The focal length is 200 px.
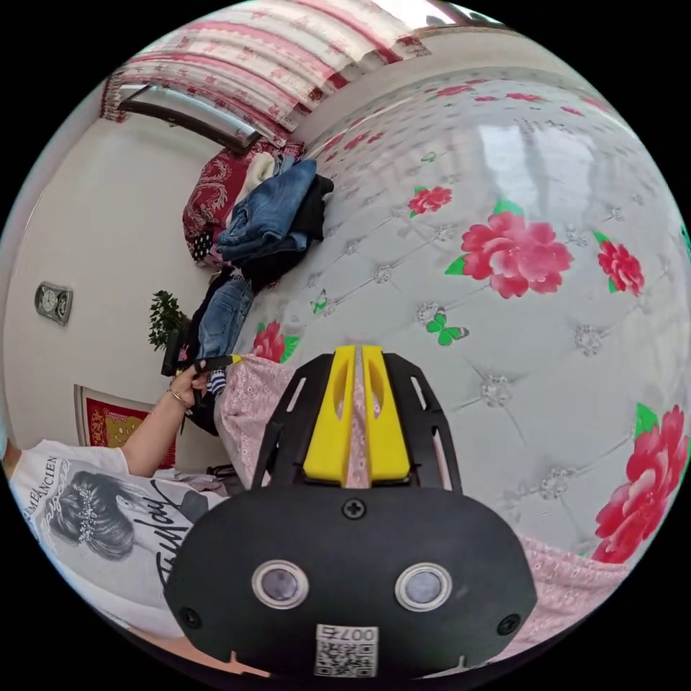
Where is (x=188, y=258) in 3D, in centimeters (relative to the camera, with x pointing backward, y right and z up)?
(-133.8, -133.6, 81.8)

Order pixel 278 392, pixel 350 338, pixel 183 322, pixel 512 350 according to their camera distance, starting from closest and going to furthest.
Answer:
pixel 512 350
pixel 350 338
pixel 278 392
pixel 183 322

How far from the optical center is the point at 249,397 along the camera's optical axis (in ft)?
1.479

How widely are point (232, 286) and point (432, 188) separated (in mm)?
746

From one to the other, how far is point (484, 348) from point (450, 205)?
0.243 m

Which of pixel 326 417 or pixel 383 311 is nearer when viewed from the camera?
pixel 326 417

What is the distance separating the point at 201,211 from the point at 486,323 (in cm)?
167.9

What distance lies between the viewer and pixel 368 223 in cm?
36.8

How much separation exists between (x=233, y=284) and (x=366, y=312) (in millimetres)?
660

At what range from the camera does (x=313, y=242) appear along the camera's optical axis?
49.5cm

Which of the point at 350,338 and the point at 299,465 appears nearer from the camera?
the point at 299,465

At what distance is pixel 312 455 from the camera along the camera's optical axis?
64 millimetres

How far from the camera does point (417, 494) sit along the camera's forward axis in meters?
0.046

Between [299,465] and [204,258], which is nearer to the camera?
[299,465]

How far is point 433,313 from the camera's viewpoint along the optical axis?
0.236 m

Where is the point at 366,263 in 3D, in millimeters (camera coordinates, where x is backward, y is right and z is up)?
(-338, 42, 159)

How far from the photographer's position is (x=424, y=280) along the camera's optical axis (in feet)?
0.839

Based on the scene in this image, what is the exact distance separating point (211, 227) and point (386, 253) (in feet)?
4.805

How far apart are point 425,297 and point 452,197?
0.200 metres

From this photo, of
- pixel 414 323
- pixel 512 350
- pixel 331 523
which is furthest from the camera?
pixel 414 323

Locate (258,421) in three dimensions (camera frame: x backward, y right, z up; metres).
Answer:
(-0.400, -0.183, -0.147)

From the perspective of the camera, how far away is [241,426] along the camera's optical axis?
0.435 meters

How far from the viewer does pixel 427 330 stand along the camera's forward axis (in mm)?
236
